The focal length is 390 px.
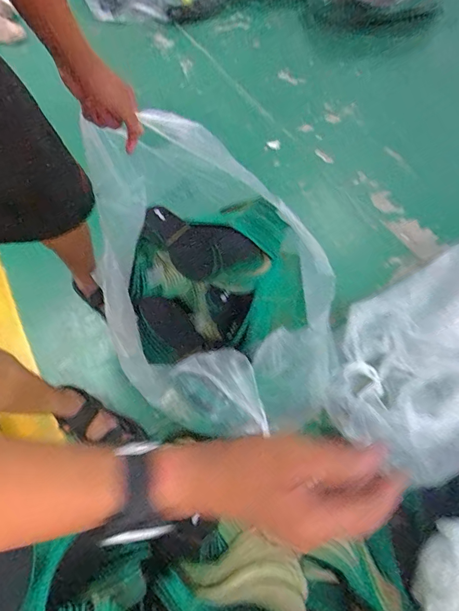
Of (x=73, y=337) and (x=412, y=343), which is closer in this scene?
(x=412, y=343)

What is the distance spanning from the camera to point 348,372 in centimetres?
84.0

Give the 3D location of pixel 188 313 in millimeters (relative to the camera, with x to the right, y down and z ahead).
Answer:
(-89, 16, 838)

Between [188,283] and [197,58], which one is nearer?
[188,283]

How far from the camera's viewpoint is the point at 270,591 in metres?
0.632

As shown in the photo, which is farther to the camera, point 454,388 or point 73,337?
point 73,337

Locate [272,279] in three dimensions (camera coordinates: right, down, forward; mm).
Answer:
(86, -53, 777)

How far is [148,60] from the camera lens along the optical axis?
1.603 metres

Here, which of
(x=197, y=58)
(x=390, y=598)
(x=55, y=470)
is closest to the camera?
(x=55, y=470)

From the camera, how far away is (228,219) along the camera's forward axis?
802 millimetres

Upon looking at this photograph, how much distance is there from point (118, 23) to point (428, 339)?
5.798 feet

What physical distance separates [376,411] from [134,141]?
657mm

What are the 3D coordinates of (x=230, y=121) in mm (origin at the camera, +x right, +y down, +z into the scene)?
(3, -736, 1536)

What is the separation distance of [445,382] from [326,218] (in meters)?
0.630

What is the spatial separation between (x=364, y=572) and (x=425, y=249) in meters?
0.803

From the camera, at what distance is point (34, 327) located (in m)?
1.038

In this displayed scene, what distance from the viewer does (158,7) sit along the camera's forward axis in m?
1.544

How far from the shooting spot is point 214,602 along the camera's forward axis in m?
0.632

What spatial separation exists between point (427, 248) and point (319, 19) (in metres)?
1.037

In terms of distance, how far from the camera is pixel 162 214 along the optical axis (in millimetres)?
837

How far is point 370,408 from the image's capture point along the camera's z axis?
30.40 inches

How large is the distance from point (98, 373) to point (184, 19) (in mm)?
1452

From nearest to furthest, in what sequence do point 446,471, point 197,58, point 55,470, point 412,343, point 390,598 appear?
point 55,470
point 390,598
point 446,471
point 412,343
point 197,58
